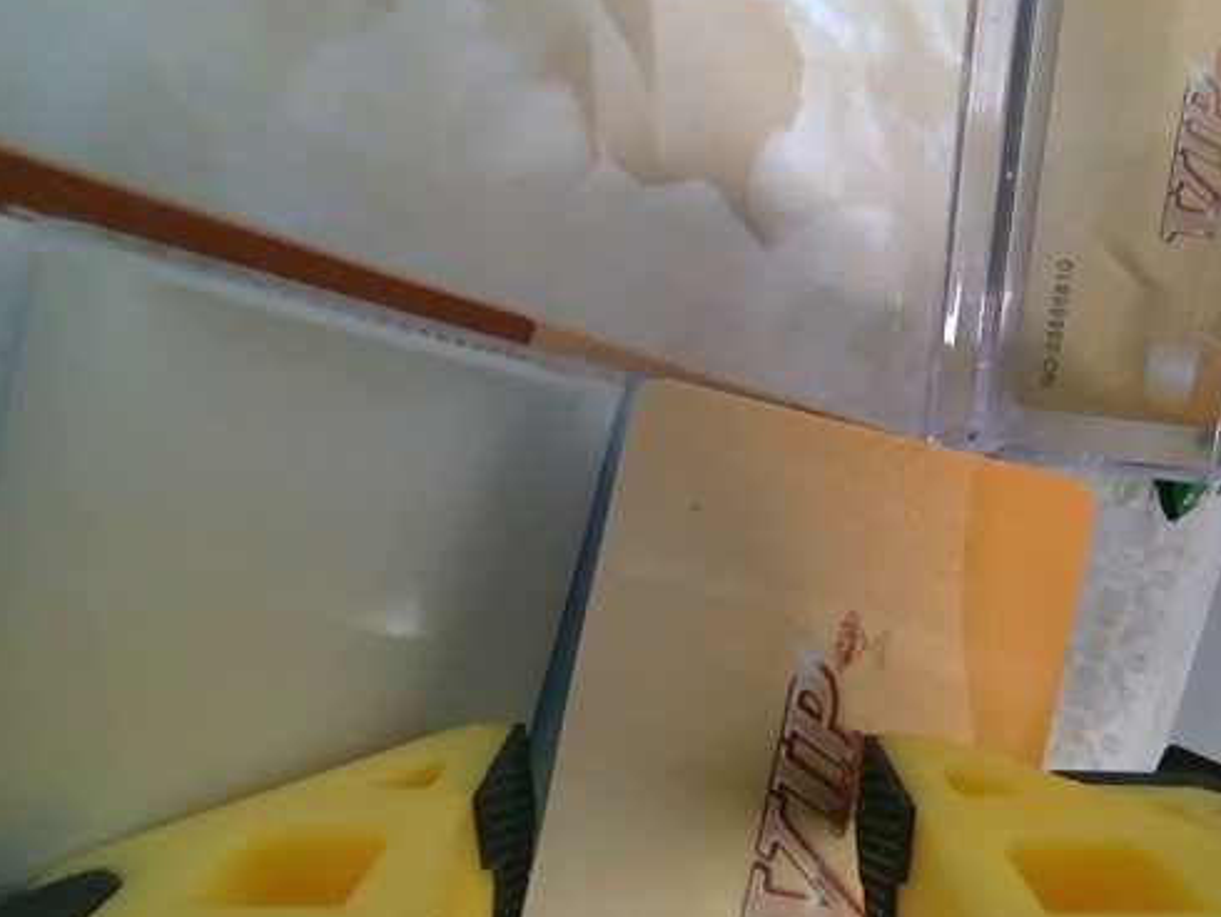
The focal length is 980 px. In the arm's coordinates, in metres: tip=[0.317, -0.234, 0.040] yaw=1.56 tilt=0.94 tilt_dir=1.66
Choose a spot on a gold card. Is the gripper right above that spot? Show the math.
Gold card: at (831, 564)
Going straight down, the gripper lands at: (697, 777)
Offset right in the picture ≈ 0.014 m
Offset up in the picture ≈ 0.020 m
Picture right, in the arm's axes = (cos(yaw), sin(yaw)) = (cos(1.56), sin(1.56)) = (0.011, 1.000)
Picture up, in the arm's axes = (-sin(yaw), cos(yaw)) = (-1.000, 0.011)
Move = offset right * picture right + offset up * picture up = 0.014 * (0.011, 1.000) + 0.020 * (-1.000, 0.011) = (-0.020, 0.014) m
Target = tip + move = (0.317, -0.234) + (-0.020, 0.014) = (0.297, -0.220) m
Length of the move = sqrt((-0.020)^2 + 0.014^2) = 0.024 m
Lined up (within 0.02 m)? 0.024 >= 0.02, so no
